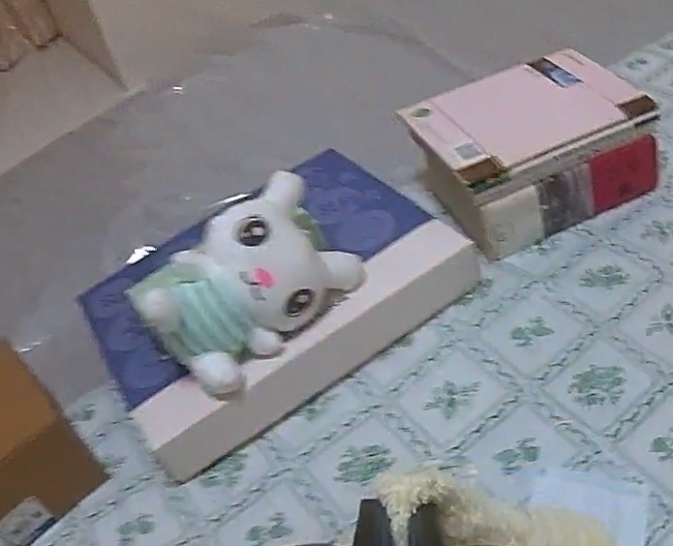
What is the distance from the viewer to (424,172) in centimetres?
89.3

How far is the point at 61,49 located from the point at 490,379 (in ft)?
5.25

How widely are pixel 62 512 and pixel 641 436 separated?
1.761 ft

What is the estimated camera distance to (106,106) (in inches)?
53.32

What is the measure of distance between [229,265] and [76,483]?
0.26 metres

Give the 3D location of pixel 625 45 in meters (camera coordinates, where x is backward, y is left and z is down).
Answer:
(-1.035, -0.444, -0.367)

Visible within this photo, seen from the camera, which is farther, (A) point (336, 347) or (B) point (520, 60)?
(B) point (520, 60)

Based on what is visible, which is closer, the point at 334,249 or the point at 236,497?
the point at 236,497

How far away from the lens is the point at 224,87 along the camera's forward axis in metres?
1.25

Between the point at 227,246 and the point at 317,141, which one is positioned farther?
the point at 317,141

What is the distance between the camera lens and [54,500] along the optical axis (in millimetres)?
627

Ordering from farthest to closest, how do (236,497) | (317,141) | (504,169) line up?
(317,141)
(504,169)
(236,497)

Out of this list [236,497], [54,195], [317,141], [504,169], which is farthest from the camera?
[54,195]

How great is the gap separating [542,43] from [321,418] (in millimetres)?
754

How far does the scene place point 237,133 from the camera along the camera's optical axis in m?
1.09

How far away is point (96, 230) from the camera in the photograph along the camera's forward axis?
1.00 meters

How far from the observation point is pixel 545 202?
726 mm

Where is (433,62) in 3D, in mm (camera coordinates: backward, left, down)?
(-1118, -149, -339)

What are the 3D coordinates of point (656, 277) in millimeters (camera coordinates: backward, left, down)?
(-667, -315, 0)

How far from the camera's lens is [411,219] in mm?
741

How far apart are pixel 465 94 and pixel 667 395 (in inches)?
16.37

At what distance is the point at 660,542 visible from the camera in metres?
0.48

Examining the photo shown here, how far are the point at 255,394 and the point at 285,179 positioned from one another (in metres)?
0.20
